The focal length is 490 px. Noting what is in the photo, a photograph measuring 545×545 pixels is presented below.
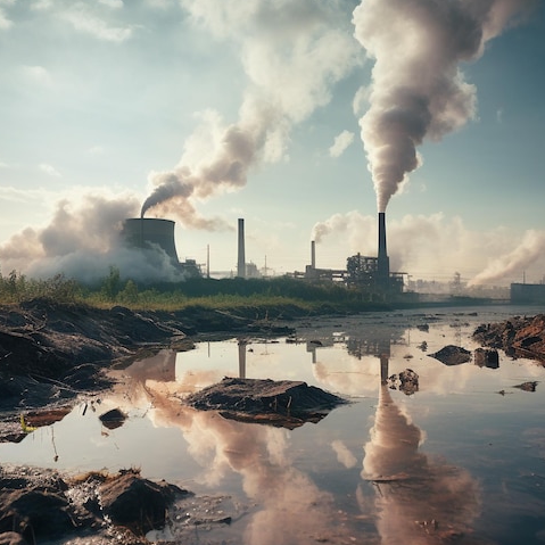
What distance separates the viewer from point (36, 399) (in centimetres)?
997

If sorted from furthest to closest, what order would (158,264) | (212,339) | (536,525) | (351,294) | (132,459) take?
(351,294) > (158,264) > (212,339) > (132,459) > (536,525)

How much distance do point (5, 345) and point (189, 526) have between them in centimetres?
879

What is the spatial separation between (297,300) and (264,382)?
1731 inches

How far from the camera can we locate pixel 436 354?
58.7 feet

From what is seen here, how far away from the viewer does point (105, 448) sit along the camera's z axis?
23.3ft

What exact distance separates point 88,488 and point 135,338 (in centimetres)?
1772

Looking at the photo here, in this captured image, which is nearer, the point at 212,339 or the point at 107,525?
the point at 107,525

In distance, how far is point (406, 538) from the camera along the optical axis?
430 centimetres

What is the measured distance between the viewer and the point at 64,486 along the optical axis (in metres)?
5.38

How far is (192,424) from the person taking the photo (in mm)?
8343

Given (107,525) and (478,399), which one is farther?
(478,399)

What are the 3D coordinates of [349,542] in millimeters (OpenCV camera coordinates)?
(676, 2363, 4255)

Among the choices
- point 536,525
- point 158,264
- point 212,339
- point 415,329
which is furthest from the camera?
point 158,264

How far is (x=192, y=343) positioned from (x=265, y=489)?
18.5 m

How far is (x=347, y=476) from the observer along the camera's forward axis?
230 inches

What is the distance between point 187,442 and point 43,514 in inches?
122

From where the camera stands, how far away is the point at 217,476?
5973 mm

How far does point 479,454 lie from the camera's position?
6702 mm

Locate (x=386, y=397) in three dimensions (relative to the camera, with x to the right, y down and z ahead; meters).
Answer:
(2.44, 2.70, 10.47)

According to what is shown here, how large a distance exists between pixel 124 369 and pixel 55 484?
9.66 metres

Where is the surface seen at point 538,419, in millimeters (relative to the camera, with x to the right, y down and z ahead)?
(4778, 2645, 8737)

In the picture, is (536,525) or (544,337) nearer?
(536,525)
